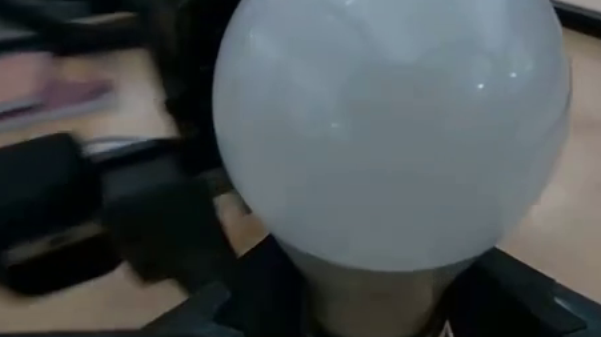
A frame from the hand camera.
| pixel (336, 235) range from camera (cm) | 6.2 |
| pixel (572, 251) z-depth (cm) | 20.0 |
| pixel (107, 227) compared to pixel (43, 301), nearer | pixel (107, 227) |
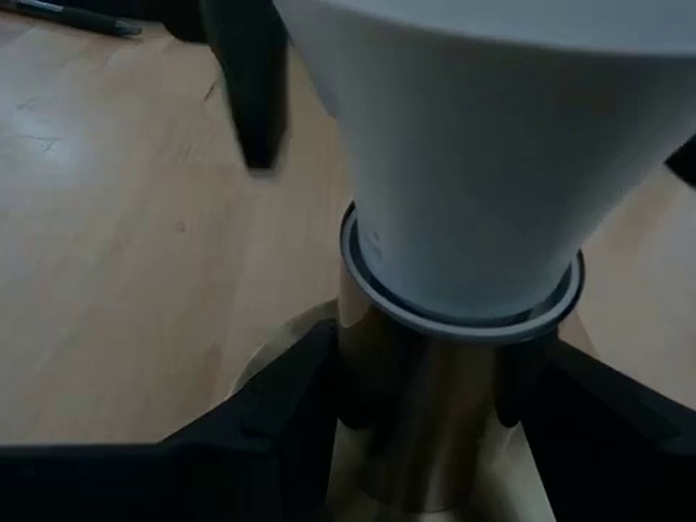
| pixel (36, 192) range from camera (cm) | 18.8 |
| pixel (456, 322) z-depth (cm) | 6.7 |
| pixel (81, 316) compared to pixel (237, 493), nearer | pixel (237, 493) |
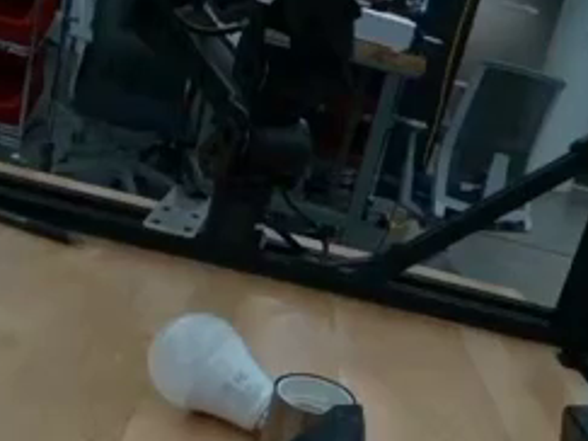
| pixel (117, 357) range from camera (cm) | 54.0 |
| pixel (506, 127) z-depth (cm) | 270.2 |
| pixel (143, 132) compared to pixel (122, 401), nearer | pixel (122, 401) |
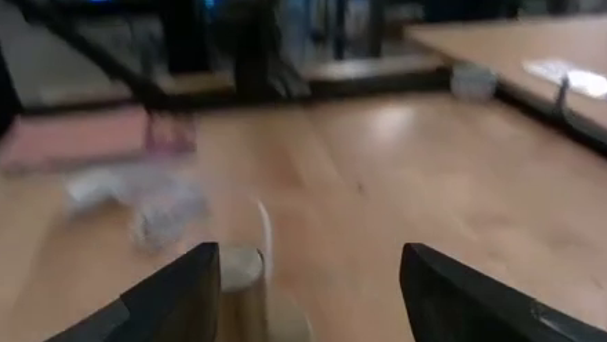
| pixel (417, 36) range from camera (cm) | 104.8 |
| pixel (215, 83) z-depth (cm) | 72.7 |
| pixel (100, 146) compared to pixel (98, 246), nearer | pixel (98, 246) |
